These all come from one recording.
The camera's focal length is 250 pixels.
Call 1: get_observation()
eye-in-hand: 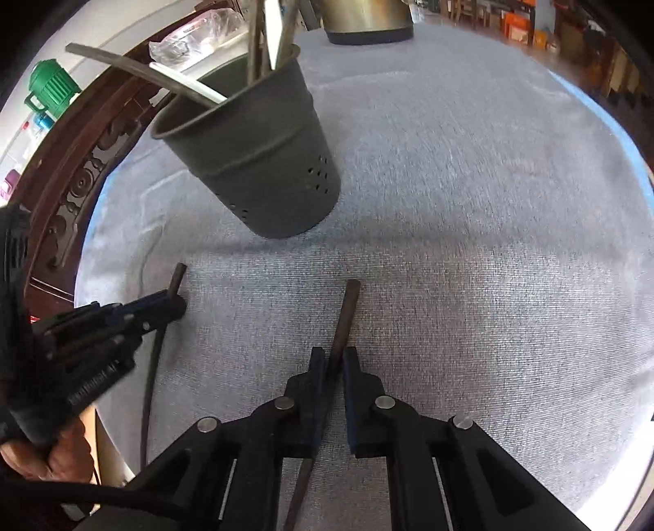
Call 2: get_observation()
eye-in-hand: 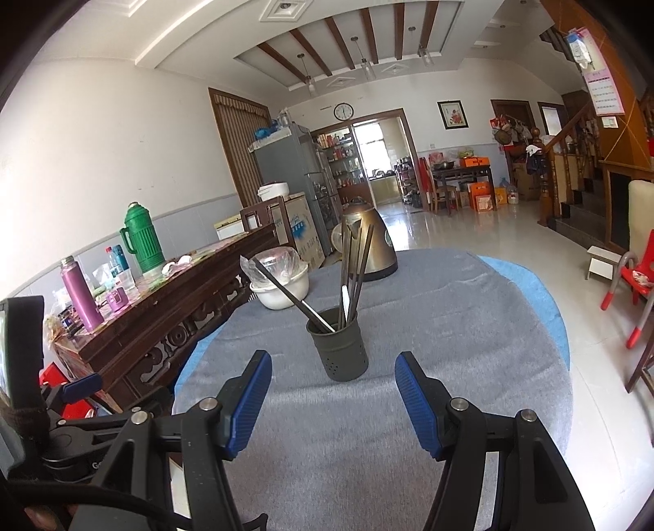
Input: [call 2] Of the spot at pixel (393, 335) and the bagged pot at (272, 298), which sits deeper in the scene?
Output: The bagged pot at (272, 298).
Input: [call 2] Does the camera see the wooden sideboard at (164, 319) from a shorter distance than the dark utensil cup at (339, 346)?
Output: No.
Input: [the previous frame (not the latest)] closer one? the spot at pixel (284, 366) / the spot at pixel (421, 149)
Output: The spot at pixel (284, 366).
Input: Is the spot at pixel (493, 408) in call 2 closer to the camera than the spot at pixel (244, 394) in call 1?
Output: No.
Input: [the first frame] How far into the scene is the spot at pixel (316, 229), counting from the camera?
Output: 16.0 centimeters.
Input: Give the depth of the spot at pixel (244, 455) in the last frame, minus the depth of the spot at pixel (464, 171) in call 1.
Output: 14.0 centimeters.
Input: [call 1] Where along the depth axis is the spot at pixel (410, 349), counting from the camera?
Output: 12.5 centimeters.
